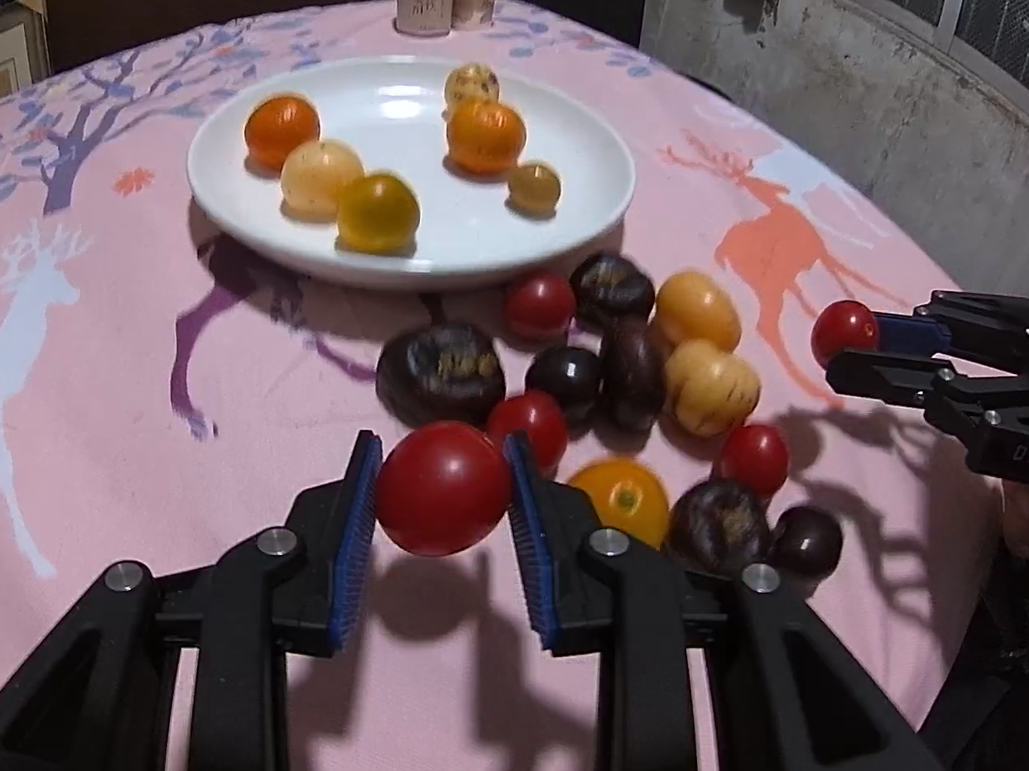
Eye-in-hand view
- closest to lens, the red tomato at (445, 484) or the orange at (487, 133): the red tomato
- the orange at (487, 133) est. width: 4.6 cm
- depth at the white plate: 35.4 cm
